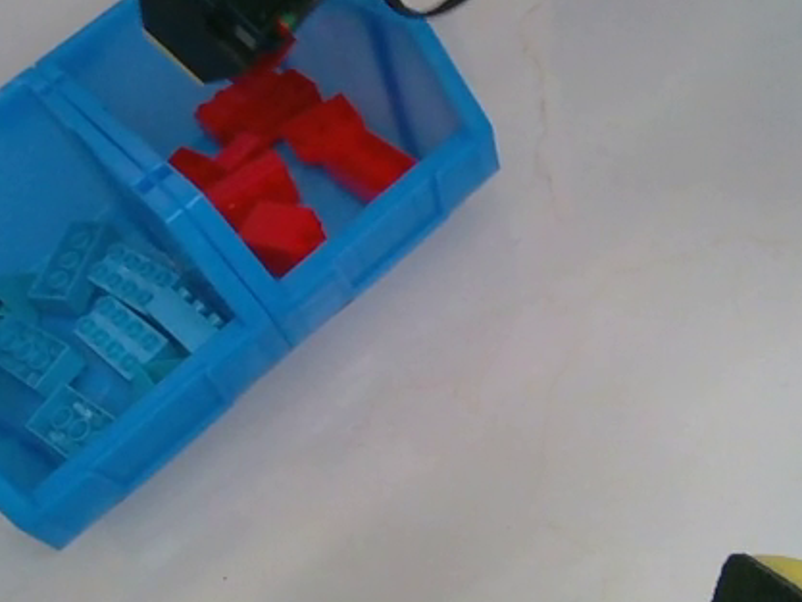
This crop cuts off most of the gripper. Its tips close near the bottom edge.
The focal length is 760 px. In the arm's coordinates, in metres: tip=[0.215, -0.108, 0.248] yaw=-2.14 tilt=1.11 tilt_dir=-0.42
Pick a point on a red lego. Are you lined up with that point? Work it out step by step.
Red lego: at (281, 233)
Going straight down, the gripper lands: below the picture
Gap right in the picture ≈ -0.095 m
Gap up in the picture ≈ 0.265 m
Picture right, in the arm's axes = (cos(yaw), sin(yaw)) = (cos(-2.14), sin(-2.14)) = (-0.539, -0.842)
Picture up, in the arm's axes = (-sin(yaw), cos(yaw)) = (0.842, -0.539)
Move = gap right * picture right + gap up * picture up = -0.095 * (-0.539, -0.842) + 0.265 * (0.842, -0.539) = (0.274, -0.063) m
Target = tip + move = (0.215, -0.108) + (0.274, -0.063) = (0.489, -0.171) m
Distance to move = sqrt(0.274^2 + (-0.063)^2) = 0.281 m
Lined up (within 0.02 m)? 0.281 >= 0.02, so no
